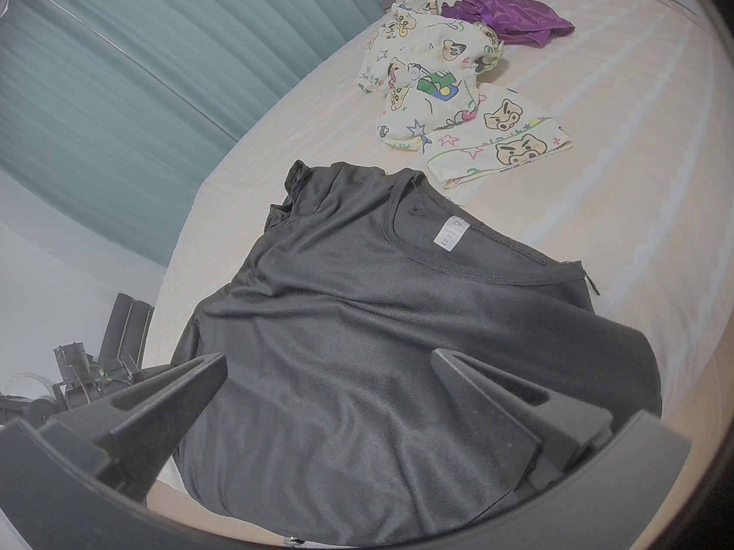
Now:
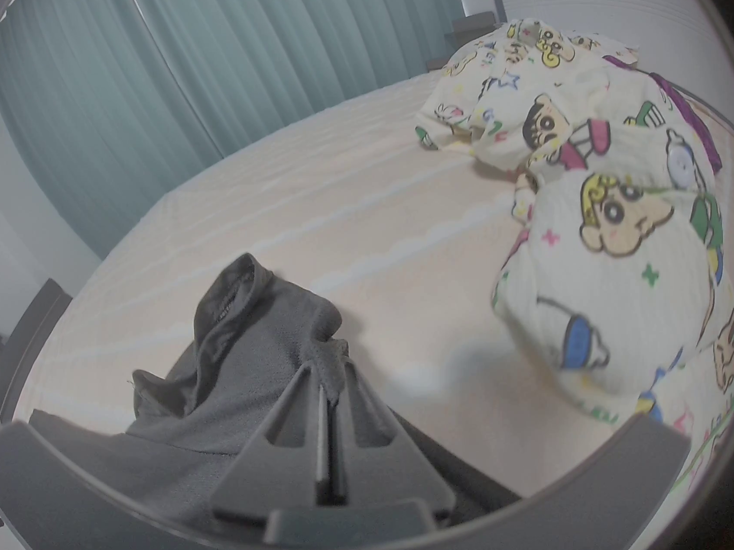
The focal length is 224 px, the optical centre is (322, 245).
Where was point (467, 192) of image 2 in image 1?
[379, 108]
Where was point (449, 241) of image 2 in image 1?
[369, 127]
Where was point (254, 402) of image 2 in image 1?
[316, 187]
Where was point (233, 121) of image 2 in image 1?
[236, 109]
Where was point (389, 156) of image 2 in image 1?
[350, 103]
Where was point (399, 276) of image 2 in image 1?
[353, 143]
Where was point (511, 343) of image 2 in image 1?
[383, 144]
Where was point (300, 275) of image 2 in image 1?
[321, 159]
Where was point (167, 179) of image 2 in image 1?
[196, 175]
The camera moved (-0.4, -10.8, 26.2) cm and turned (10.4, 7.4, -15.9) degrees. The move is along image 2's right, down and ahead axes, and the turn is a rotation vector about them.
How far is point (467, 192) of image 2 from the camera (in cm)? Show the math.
Same point in image 1: (379, 108)
Lens distortion: too large to triangulate
Estimated depth: about 15.4 cm
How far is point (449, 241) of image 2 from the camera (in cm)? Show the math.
Same point in image 1: (369, 127)
Lens distortion: too large to triangulate
Estimated depth: about 13.0 cm
